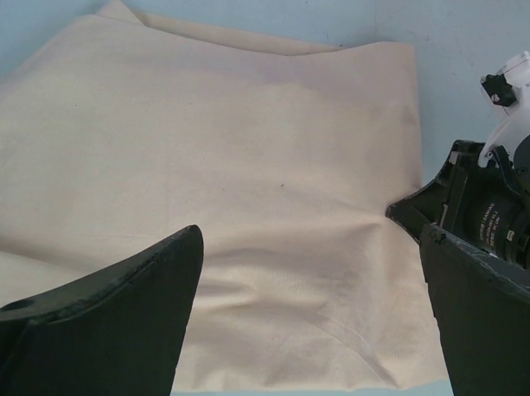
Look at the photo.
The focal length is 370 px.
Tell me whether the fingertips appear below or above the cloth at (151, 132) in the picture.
below
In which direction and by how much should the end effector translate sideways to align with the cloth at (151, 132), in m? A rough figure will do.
0.17 m left
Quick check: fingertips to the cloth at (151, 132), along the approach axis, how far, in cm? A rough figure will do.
around 22 cm
